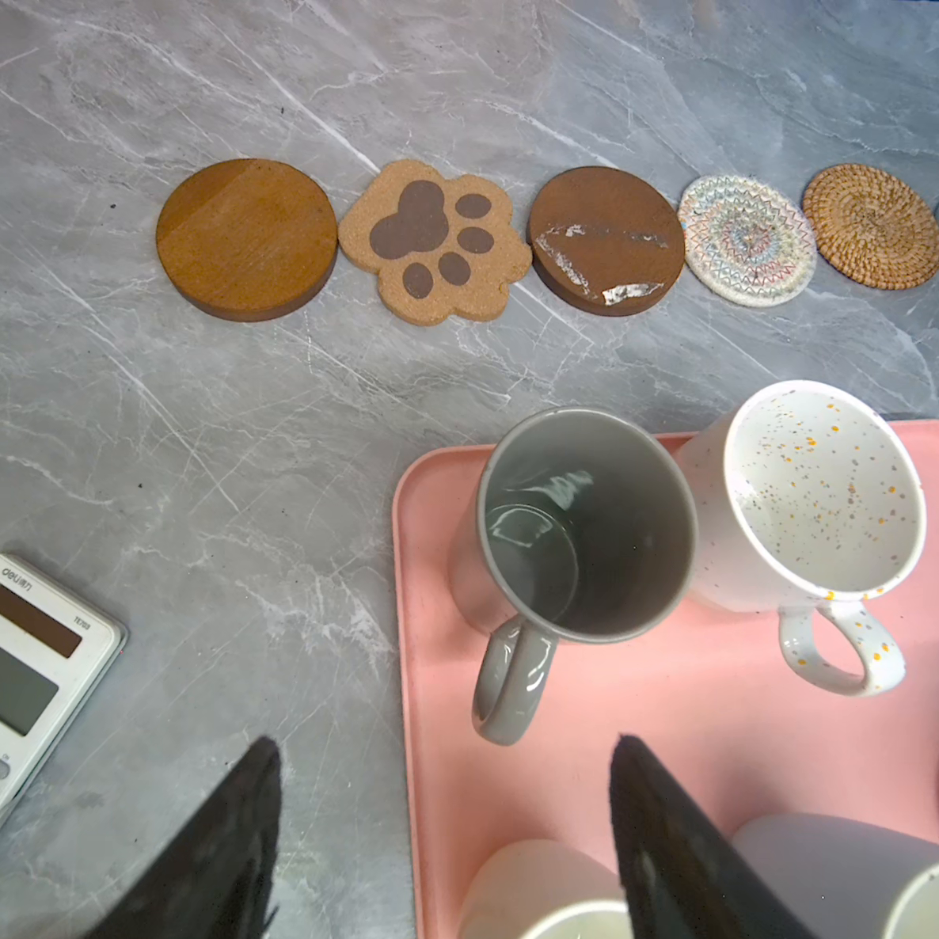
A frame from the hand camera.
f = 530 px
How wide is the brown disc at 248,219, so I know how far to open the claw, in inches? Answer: Around 4.3 in
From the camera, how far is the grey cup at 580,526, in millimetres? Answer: Around 278 mm
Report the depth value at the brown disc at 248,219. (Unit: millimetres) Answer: Around 337 mm
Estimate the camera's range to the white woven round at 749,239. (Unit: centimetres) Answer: Around 38.0 cm
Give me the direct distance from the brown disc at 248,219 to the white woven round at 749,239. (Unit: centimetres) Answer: Around 34.4 cm
